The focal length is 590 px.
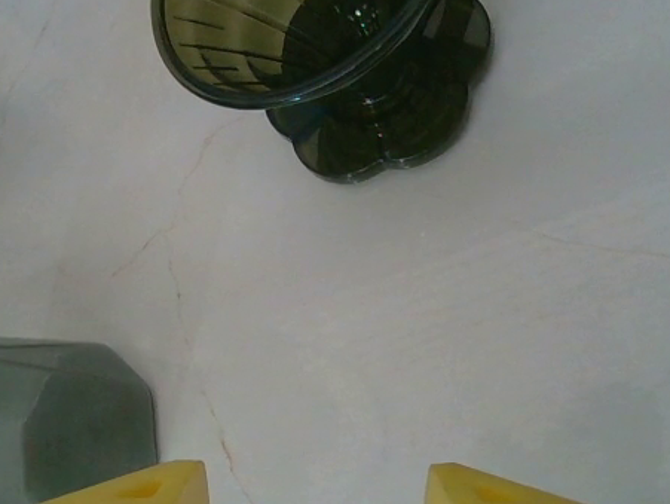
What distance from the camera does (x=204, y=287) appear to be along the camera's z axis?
26.3 centimetres

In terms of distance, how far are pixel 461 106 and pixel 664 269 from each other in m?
0.09

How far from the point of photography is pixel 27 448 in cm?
19.9

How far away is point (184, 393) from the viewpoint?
9.99 inches

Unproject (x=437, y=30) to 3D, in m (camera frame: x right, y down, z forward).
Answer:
(0.040, -0.087, 0.235)

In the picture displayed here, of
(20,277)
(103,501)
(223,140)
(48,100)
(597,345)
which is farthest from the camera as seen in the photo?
(48,100)

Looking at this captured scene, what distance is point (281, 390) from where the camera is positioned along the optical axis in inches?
9.27

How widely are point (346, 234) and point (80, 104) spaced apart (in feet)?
0.62

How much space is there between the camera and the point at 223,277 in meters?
0.26

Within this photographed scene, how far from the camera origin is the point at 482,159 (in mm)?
226

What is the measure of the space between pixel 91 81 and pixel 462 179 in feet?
0.74

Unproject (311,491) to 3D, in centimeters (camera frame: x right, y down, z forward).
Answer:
(-0.9, 9.2, 21.9)

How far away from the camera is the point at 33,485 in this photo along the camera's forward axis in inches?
7.80

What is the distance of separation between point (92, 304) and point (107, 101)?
114 mm

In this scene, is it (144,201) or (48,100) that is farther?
(48,100)

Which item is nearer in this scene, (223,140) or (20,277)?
(223,140)

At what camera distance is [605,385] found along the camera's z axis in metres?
0.19

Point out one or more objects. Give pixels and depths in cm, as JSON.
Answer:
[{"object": "dark green dripper", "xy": [335, 31], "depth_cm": 24.3}]
